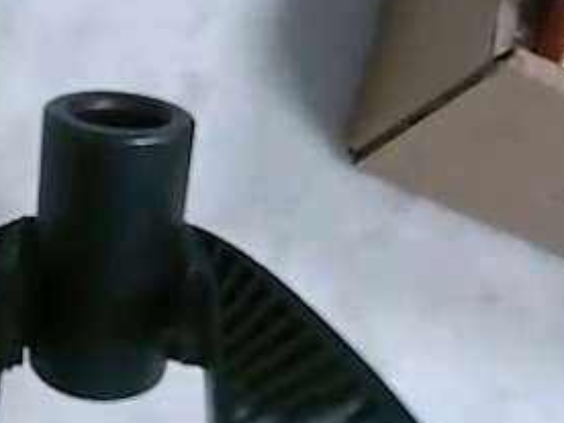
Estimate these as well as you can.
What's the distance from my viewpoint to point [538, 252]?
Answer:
20.1 cm
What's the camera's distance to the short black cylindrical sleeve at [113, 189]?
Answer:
11.4 cm
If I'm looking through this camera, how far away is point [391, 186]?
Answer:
19.4 cm
